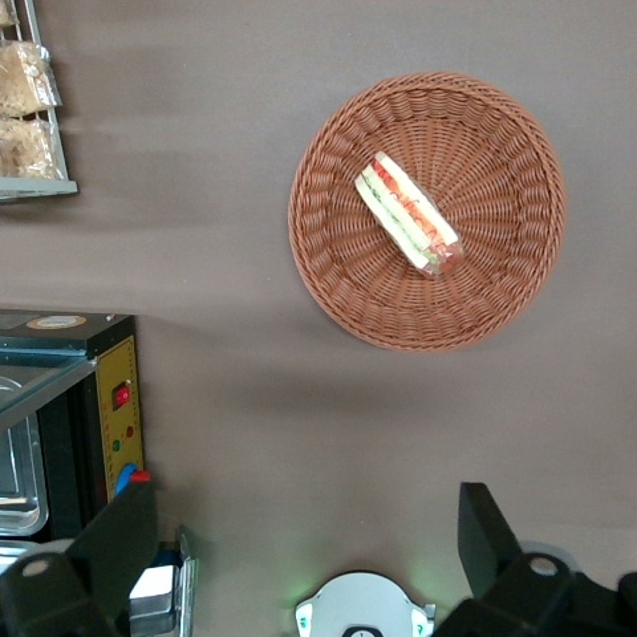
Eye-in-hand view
(1) Which of the basket at pixel x=506, y=266 or the sandwich would throw a shadow covering more area if both stood equally far from a single light?
Solution: the basket
(2) Looking at a transparency of this image from its reverse side, is the basket at pixel x=506, y=266 to the right or left?
Solution: left
(3) Is a small cleared corner of the counter enough for the basket at pixel x=506, y=266 if it's enough for the sandwich?
Solution: no
(4) To drop the basket at pixel x=506, y=266 out of the shot soonest, which way should the camera pan, right or left?
Solution: left
